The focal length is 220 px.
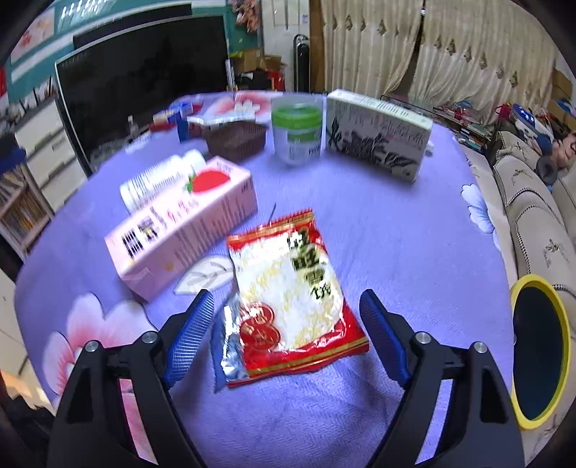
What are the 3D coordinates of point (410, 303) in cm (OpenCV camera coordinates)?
(8.6, 4.7, 13.0)

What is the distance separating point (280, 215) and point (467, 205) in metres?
0.216

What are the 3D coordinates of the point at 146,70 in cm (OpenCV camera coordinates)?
(-101.2, -119.7, 102.0)

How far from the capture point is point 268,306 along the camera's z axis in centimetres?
12.7

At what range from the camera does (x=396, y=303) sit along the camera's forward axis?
131 mm

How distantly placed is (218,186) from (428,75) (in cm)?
282.5

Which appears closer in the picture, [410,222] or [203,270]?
[203,270]

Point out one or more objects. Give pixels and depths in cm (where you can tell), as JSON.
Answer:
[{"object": "yellow-rimmed bin", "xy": [540, 349]}, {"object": "purple flowered tablecloth", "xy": [396, 230], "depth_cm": 17.2}, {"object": "pink strawberry carton", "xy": [183, 223], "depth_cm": 13.4}, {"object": "white bottle", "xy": [155, 179], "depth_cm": 16.2}]

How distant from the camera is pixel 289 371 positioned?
10.5 cm

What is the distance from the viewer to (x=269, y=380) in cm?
10.5

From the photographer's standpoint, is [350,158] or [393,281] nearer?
[393,281]

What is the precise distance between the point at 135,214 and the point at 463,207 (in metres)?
0.321

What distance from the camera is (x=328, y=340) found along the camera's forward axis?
111 millimetres

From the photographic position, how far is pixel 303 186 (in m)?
0.211

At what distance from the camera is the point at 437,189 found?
0.685ft

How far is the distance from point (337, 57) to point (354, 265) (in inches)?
113.74

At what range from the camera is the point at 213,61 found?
4.639ft

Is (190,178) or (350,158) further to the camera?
(350,158)
